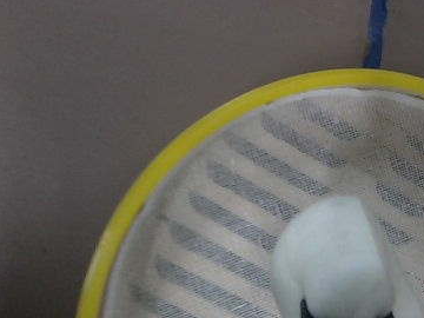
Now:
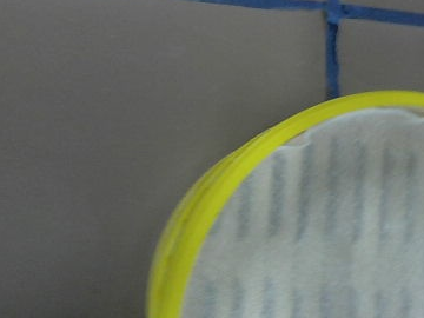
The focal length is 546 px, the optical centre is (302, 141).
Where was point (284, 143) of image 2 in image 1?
moved
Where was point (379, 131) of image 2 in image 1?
moved
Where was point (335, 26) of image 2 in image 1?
out of view
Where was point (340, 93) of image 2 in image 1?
[386, 47]
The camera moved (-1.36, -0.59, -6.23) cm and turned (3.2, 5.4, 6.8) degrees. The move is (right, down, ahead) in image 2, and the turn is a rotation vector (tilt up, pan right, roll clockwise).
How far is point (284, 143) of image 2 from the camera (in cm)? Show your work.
In image 1: it moved, so can't triangulate
Depth by eye ≈ 24.3 cm
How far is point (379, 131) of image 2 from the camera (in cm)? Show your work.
In image 1: it moved, so can't triangulate
Depth by eye ≈ 26.7 cm
